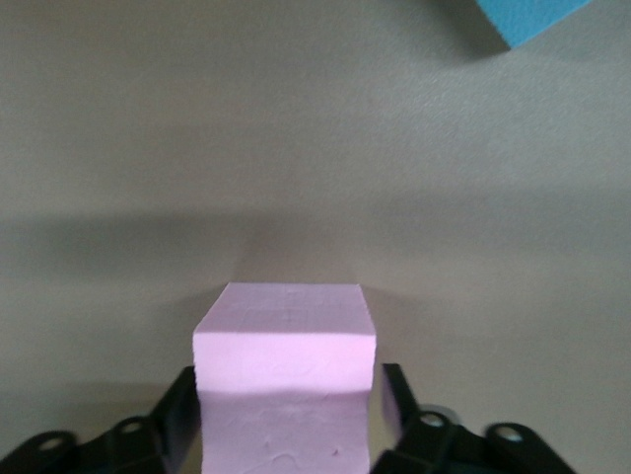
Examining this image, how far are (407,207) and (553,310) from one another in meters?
0.088

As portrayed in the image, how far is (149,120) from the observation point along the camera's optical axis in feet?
0.556

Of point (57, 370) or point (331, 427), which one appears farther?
point (57, 370)

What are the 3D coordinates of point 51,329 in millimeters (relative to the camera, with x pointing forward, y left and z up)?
(186, 131, -45)

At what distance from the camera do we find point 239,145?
0.171m

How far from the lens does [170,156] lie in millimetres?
172

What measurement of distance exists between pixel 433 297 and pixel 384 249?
0.034m

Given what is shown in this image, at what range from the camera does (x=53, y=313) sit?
0.185m

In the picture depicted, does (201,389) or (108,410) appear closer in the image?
(201,389)

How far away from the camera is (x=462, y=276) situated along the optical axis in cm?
18.1

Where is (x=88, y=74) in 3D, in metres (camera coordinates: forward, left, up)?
(0.166, 0.101, 0.072)

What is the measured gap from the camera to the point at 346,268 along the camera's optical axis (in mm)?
180

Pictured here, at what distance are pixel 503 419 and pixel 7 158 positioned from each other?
270 mm

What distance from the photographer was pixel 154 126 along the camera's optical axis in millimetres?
170

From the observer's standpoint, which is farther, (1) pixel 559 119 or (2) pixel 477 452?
(1) pixel 559 119

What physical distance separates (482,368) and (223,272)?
136mm

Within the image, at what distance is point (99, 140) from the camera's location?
0.171 meters

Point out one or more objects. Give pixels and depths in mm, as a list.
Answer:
- pink cube (286, 380): 119 mm
